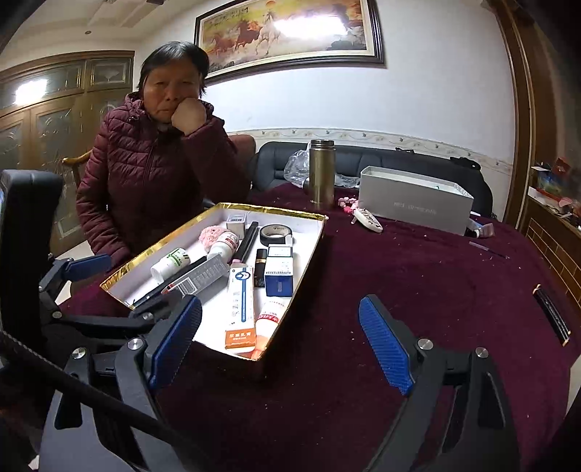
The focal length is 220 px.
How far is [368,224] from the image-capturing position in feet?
1.429

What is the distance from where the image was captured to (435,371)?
5.1cm

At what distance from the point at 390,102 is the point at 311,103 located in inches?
24.70

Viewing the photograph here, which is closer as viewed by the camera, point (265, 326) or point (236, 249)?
point (265, 326)

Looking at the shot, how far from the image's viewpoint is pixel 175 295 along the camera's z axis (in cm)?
15.4

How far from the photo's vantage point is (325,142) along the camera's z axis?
48.8cm

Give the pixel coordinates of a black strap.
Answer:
(552, 314)

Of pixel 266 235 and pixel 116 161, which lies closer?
pixel 266 235

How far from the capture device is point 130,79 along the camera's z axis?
210.3cm

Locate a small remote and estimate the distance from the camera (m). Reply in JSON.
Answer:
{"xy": [368, 220], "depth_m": 0.439}

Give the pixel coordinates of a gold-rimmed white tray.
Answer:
[305, 260]

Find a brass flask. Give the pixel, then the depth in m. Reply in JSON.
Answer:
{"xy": [321, 174], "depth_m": 0.518}

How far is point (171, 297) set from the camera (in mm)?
148

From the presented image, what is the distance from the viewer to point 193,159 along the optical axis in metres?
0.446

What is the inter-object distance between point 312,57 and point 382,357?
6.504ft

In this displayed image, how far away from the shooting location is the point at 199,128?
418 mm

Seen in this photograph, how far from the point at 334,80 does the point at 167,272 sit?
1791 millimetres

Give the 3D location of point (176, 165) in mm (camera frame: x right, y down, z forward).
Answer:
(-260, -182, 498)

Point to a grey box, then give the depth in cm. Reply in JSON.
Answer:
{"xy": [414, 203], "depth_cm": 43.9}

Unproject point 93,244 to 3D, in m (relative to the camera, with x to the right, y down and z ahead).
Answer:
(-0.507, 0.017, 0.450)

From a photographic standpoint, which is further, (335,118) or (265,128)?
(265,128)

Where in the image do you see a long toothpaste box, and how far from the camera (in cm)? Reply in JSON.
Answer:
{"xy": [240, 301], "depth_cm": 23.6}

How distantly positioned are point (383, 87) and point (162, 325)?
1850 mm
